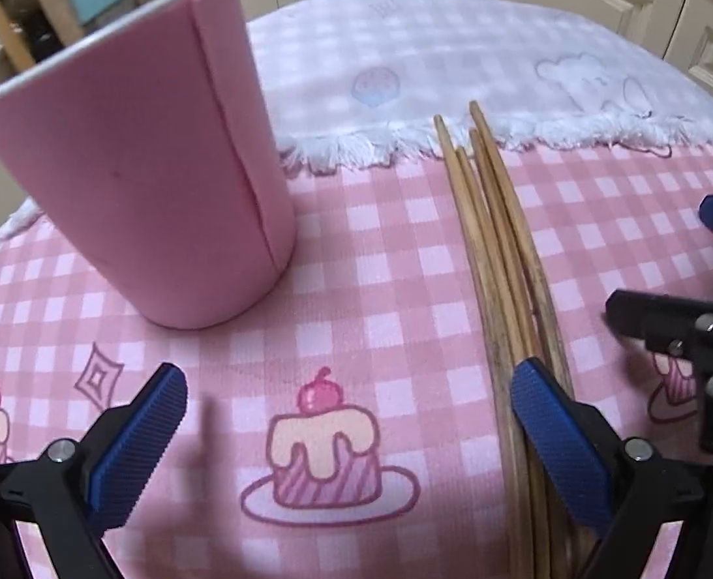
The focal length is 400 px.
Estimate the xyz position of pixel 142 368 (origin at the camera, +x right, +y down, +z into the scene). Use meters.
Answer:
(-0.080, 0.032, 0.135)

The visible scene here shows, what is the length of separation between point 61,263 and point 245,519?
0.481 feet

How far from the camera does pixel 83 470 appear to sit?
2.50 inches

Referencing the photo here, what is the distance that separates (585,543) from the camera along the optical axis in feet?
0.319

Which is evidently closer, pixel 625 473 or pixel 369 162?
pixel 625 473

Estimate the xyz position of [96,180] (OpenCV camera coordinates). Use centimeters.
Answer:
(-5.8, -2.3, 7.3)

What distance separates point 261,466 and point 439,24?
0.924 feet

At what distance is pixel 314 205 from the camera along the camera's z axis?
166mm

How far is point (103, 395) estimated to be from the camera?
129mm

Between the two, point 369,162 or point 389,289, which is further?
point 369,162

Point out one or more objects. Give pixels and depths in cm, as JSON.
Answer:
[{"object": "pink checked cloth", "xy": [364, 233], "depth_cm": 15.8}, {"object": "pink holder", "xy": [136, 168], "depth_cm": 7.6}]

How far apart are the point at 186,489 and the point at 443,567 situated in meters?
0.086

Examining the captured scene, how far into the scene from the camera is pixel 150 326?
0.468ft

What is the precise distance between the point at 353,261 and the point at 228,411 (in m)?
0.072

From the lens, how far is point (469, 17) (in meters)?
0.238

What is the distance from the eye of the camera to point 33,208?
17.4 centimetres

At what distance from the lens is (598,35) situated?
233 mm

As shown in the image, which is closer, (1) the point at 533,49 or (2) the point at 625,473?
(2) the point at 625,473
